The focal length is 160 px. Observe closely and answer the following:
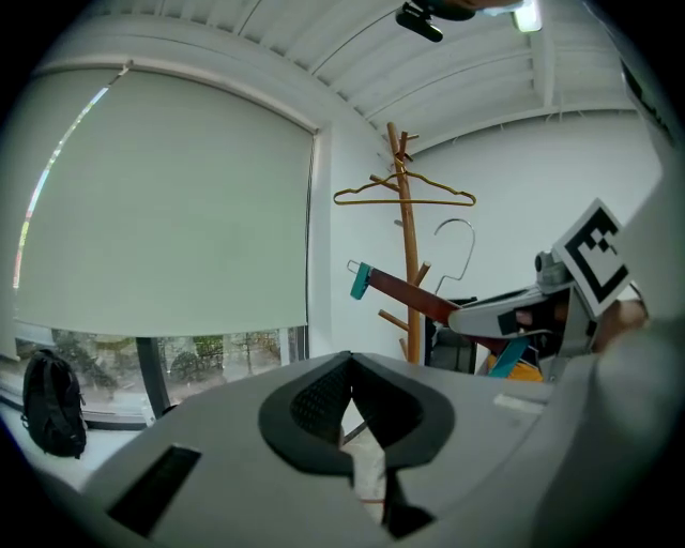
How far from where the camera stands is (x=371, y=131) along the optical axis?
145.9 centimetres

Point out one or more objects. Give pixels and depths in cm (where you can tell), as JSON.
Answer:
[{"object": "held hanger", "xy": [412, 299]}, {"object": "teal clip", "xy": [361, 282], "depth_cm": 25.3}, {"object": "stand", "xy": [410, 256], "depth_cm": 40.7}]

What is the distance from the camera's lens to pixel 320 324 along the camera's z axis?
0.981 meters

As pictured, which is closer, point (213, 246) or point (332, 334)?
point (213, 246)

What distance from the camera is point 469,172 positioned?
1.246m

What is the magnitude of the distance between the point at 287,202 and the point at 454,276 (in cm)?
155.9

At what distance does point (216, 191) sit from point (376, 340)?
1467mm

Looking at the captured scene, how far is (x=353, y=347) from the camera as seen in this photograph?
1.017 metres

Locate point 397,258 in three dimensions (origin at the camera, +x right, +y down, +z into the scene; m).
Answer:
(0.541, -0.166, 1.604)

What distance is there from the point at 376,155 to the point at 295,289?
1.746 meters

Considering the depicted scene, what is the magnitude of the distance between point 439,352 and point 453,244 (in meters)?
1.004

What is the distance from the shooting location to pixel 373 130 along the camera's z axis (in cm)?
147.4

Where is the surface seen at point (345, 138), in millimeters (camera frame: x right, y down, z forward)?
(4, -1233, 1206)

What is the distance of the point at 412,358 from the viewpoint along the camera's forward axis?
1.236ft

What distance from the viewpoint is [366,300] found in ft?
3.819

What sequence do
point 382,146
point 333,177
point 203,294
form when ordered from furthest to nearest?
point 382,146
point 333,177
point 203,294

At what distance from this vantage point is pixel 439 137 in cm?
130.5

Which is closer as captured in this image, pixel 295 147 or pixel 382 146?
pixel 295 147
